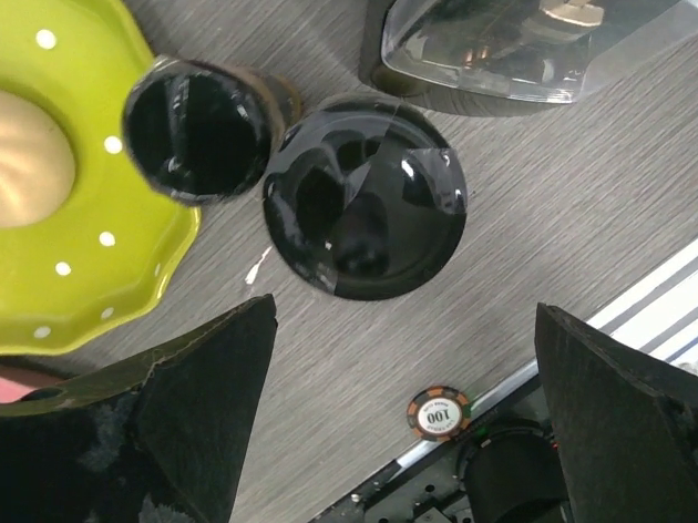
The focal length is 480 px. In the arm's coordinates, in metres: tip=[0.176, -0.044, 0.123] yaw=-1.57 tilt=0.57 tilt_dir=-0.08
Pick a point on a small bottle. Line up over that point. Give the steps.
Small bottle: at (208, 113)
Where the gripper would land: (402, 306)
Error right in the picture ~ -0.054 m
Error up in the picture ~ 0.059 m
Picture right, in the arm's axes = (cos(yaw), sin(yaw)) = (cos(-1.57), sin(-1.57)) = (0.001, -1.000)
Picture up, in the arm's axes = (-sin(yaw), cos(yaw)) = (1.000, 0.001)
Move = error right * picture right + error up * picture up = -0.054 * (0.001, -1.000) + 0.059 * (1.000, 0.001) = (0.059, 0.054) m
Target = tip + move = (0.176, -0.044) + (0.059, 0.054) = (0.235, 0.010) m
Length of the move = sqrt(0.059**2 + 0.054**2) = 0.080 m
Lined up before moving (within 0.02 m)? 0.080 >= 0.02, so no
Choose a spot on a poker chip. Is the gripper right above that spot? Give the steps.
Poker chip: at (438, 411)
Where the gripper would land: (402, 306)
Error right in the picture ~ 0.027 m
Error up in the picture ~ -0.119 m
Picture right, in the arm's axes = (cos(yaw), sin(yaw)) = (cos(-1.57), sin(-1.57)) = (0.001, -1.000)
Picture up, in the arm's axes = (-sin(yaw), cos(yaw)) = (1.000, 0.001)
Move = error right * picture right + error up * picture up = 0.027 * (0.001, -1.000) + (-0.119) * (1.000, 0.001) = (-0.119, -0.027) m
Target = tip + move = (0.176, -0.044) + (-0.119, -0.027) = (0.057, -0.071) m
Length of the move = sqrt((-0.119)**2 + (-0.027)**2) = 0.122 m
Lined up (within 0.02 m)? 0.122 >= 0.02, so no
